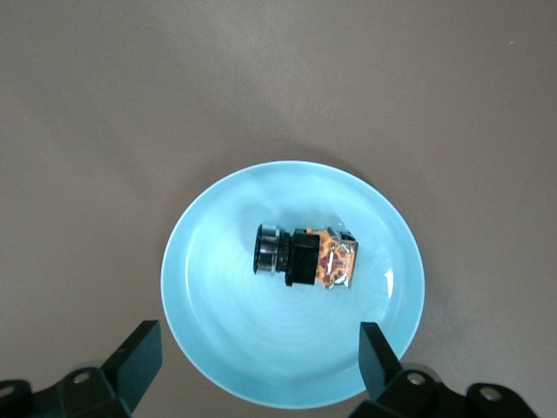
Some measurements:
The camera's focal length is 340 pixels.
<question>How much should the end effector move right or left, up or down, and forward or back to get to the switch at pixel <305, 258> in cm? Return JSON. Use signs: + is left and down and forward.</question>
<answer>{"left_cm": -2.6, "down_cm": -2.7, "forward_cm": 5.9}</answer>
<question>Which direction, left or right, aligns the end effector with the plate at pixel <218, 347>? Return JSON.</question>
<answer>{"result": "left"}</answer>
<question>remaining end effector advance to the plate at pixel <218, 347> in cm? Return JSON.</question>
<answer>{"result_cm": 9.4}</answer>
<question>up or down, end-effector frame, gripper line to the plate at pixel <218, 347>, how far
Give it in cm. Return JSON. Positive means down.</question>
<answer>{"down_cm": 5.2}</answer>
